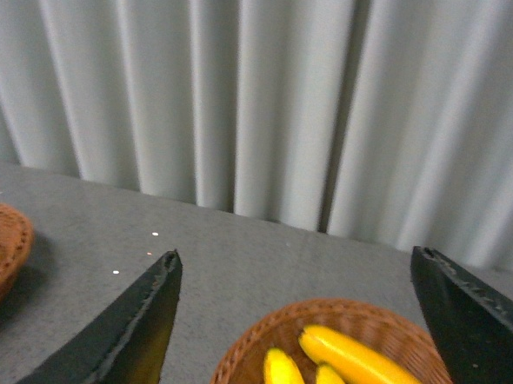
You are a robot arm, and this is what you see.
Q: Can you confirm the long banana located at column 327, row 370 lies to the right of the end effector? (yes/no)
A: Yes.
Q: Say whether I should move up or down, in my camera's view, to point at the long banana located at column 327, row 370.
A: Down.
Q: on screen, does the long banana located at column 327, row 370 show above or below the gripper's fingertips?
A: Below.
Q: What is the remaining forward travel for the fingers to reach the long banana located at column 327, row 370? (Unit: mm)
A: Around 124 mm.
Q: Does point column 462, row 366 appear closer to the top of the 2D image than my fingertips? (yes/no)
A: No.
